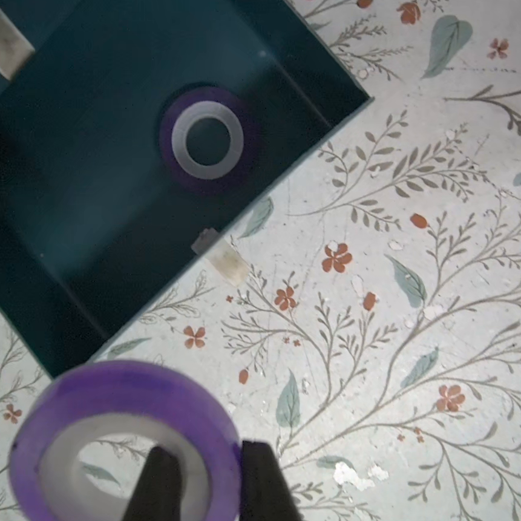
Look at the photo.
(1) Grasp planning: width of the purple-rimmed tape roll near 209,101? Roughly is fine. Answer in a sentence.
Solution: The breadth of the purple-rimmed tape roll near 209,101 is about 5 centimetres.
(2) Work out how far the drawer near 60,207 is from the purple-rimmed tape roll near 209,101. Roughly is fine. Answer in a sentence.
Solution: The purple-rimmed tape roll near 209,101 lies at a distance from the drawer near 60,207 of about 10 centimetres.
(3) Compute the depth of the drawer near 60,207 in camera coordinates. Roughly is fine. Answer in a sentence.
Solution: In camera coordinates, the drawer near 60,207 has a depth of 24 centimetres.
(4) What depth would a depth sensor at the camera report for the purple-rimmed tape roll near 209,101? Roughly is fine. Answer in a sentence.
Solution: The purple-rimmed tape roll near 209,101 sits 23 centimetres from the camera.
